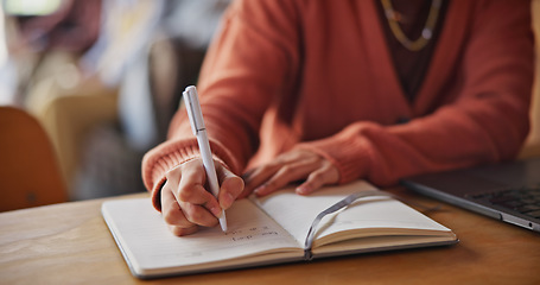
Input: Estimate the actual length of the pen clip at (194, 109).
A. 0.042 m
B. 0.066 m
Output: A
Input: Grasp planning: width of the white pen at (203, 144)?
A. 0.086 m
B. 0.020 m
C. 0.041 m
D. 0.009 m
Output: D
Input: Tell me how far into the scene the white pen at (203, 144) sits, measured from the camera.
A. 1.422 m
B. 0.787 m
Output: B
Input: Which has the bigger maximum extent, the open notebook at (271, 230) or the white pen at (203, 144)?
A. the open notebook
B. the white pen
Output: A
